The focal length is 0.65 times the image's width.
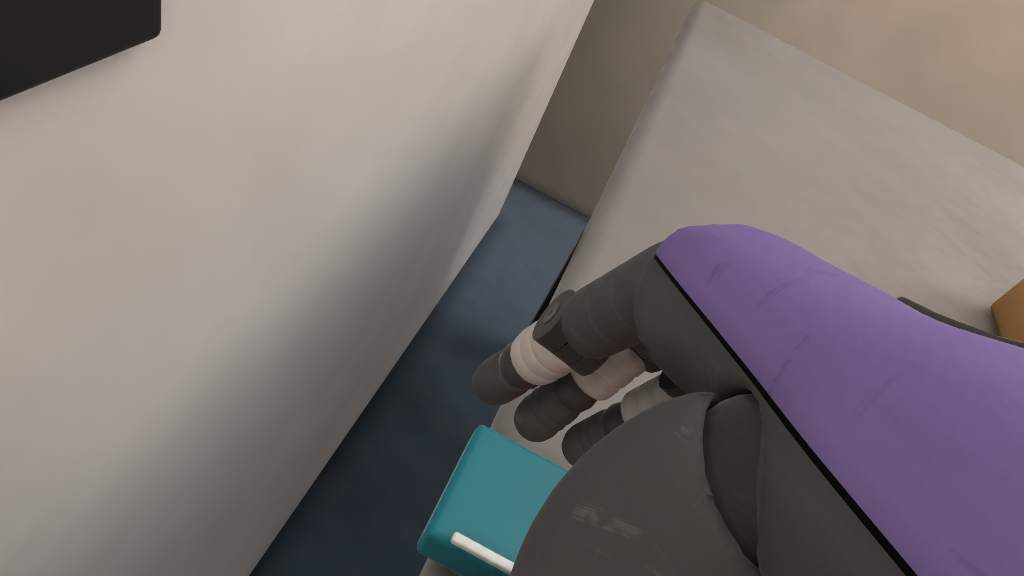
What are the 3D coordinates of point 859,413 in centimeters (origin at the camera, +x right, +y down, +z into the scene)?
(3.4, 1.2, 6.6)

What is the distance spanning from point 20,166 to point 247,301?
0.216 metres

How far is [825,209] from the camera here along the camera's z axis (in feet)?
1.911

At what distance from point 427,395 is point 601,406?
89.3 centimetres

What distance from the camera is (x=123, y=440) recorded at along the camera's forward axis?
1.124 feet

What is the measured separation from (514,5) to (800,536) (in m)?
0.680

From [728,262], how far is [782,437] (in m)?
0.040

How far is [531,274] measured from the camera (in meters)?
1.524

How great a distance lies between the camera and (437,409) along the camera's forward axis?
1184 millimetres

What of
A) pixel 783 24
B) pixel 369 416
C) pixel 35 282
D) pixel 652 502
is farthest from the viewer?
pixel 783 24

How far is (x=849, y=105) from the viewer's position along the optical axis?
0.804 m

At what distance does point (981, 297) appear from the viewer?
1.874ft

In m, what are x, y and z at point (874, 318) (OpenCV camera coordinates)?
(0.042, 0.004, 0.079)

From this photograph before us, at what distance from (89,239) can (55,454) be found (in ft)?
0.365

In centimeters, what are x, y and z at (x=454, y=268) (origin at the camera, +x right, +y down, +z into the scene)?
(-11.2, -3.8, 131.5)

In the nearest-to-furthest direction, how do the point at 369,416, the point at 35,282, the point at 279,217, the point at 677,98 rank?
1. the point at 35,282
2. the point at 279,217
3. the point at 677,98
4. the point at 369,416

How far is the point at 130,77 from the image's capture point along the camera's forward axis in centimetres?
21.7

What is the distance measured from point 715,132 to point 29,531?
22.20 inches

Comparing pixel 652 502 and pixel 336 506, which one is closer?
pixel 652 502

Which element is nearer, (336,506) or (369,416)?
(336,506)

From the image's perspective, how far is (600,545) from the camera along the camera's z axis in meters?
0.082

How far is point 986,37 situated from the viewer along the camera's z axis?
1.249m

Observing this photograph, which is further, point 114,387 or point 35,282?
point 114,387
